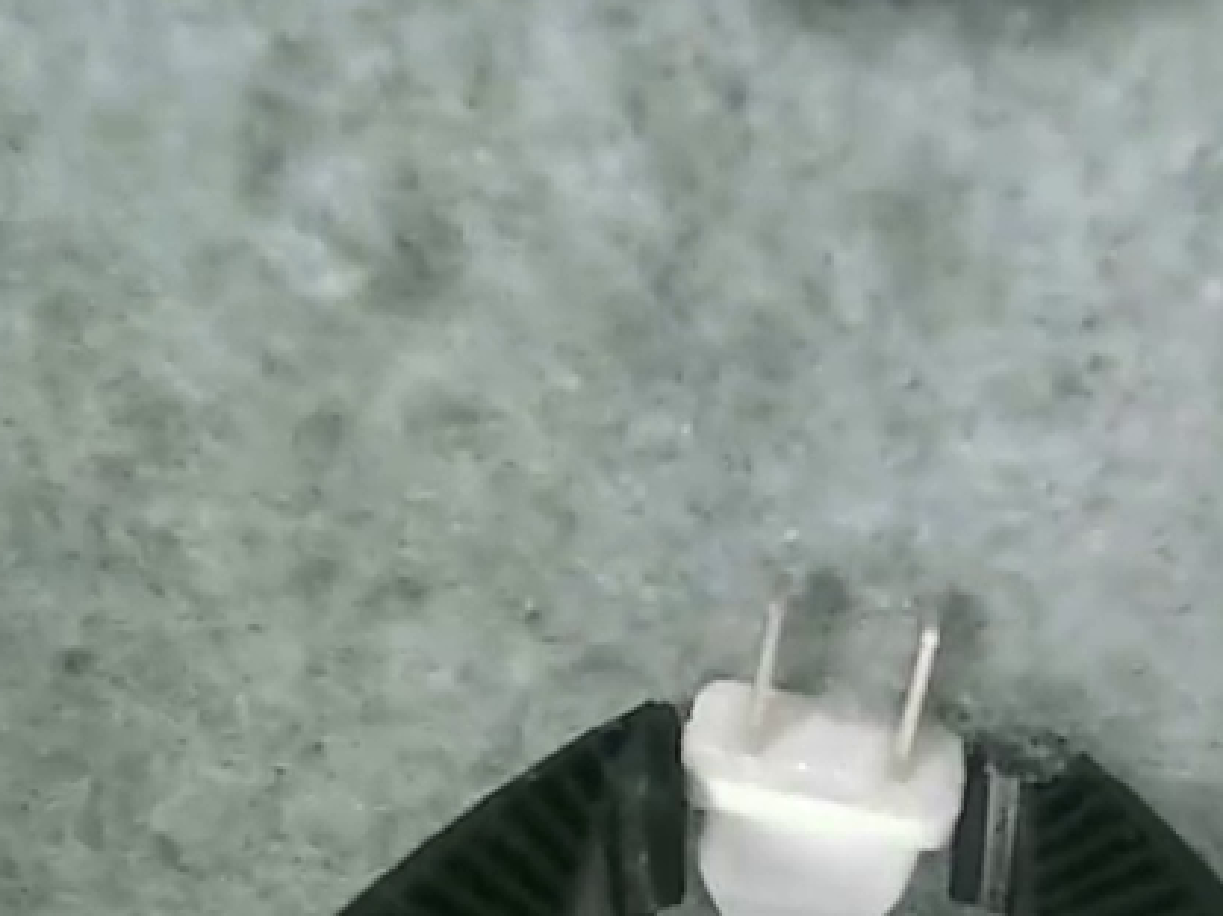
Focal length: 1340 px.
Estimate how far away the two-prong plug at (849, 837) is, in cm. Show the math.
Actual span ~ 2.4 cm
Edges: (699, 856), (957, 825)
Apparent span = sqrt((957 - 699)**2 + (856 - 825)**2) = 260 px
Distance = focal length * actual span / apparent span = 1340 * 2.4 / 260 = 12.4 cm
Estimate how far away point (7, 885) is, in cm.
15.9
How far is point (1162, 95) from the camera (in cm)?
10.5
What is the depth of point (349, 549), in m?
0.133
